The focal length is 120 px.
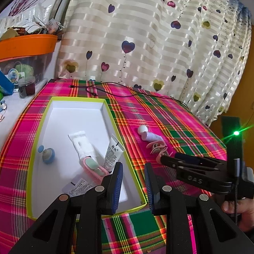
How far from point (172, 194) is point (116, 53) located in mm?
604

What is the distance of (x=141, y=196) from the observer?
0.137 m

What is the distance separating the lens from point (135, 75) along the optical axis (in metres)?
0.602

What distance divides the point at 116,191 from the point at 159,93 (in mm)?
726

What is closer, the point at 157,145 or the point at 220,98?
the point at 157,145

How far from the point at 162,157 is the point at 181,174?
0.247ft

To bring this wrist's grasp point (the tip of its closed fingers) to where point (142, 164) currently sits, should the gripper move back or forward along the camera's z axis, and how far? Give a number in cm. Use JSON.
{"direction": "forward", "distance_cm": 9.7}

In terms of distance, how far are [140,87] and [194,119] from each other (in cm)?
33.9

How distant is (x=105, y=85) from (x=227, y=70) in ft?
3.211

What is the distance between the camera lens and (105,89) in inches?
19.47

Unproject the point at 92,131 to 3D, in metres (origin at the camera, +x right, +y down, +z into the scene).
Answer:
(-0.076, 0.009, 0.256)

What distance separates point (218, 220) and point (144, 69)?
2.194 feet

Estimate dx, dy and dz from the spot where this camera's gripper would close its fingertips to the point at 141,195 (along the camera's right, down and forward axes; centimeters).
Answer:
(1.0, 4.6, 1.0)

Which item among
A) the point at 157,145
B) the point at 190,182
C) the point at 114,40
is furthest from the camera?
the point at 114,40

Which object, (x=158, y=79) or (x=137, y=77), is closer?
(x=137, y=77)

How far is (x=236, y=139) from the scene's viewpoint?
0.330 feet

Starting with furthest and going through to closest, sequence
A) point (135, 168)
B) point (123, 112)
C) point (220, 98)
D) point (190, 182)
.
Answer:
point (220, 98) > point (123, 112) > point (135, 168) > point (190, 182)

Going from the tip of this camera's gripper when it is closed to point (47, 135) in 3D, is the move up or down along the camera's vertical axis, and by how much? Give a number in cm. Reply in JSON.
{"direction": "up", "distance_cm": 2.8}

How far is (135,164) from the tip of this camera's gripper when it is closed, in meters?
0.097

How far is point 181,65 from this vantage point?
631 mm

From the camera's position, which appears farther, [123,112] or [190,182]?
[123,112]

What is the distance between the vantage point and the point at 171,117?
0.458 meters

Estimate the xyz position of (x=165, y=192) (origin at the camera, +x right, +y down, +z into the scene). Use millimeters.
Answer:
(26, 44, 70)

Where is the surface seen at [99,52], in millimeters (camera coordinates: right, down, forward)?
(-135, -361, 496)

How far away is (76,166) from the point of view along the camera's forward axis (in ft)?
0.582

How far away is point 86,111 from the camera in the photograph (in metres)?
0.313

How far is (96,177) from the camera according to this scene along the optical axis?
156 millimetres
